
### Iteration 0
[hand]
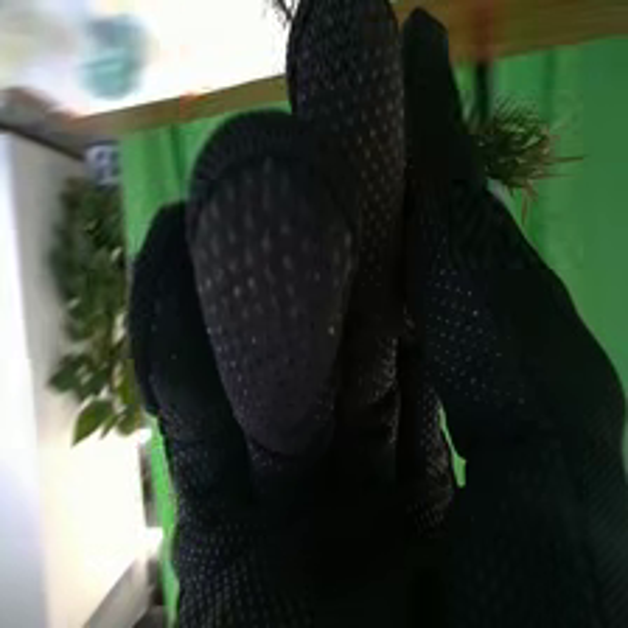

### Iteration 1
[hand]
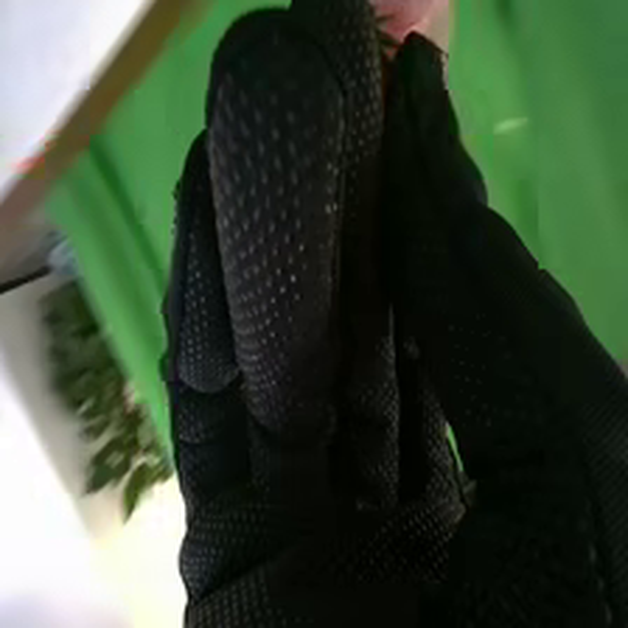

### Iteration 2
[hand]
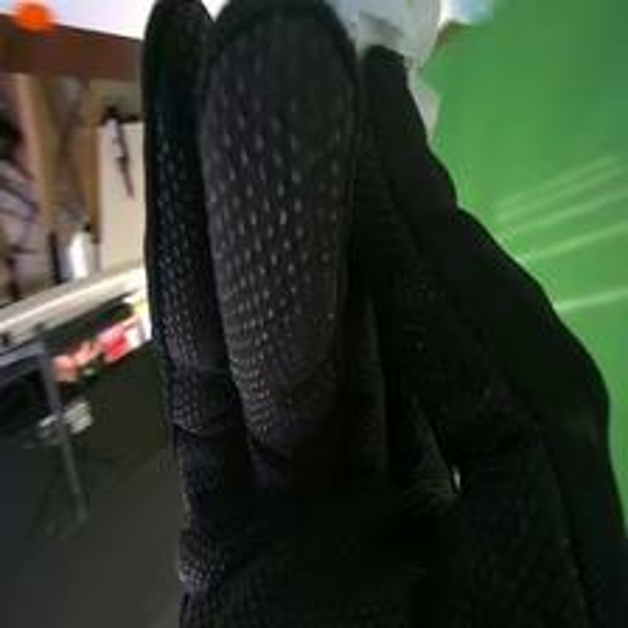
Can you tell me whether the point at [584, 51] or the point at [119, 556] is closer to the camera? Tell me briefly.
The point at [119, 556] is nearer.
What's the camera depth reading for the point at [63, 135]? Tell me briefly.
Somewhere near 0.73 m.
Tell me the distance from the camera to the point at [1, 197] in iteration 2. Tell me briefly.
About 0.81 m.
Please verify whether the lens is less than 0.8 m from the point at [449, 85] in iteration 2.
No.
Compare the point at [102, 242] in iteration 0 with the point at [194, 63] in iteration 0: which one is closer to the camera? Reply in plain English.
The point at [194, 63] in iteration 0, by the look of it.
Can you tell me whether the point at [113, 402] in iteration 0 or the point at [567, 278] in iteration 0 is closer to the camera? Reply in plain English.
The point at [567, 278] in iteration 0, by the look of it.
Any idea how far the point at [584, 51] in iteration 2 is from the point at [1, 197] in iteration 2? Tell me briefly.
About 1.60 m, straight-line.
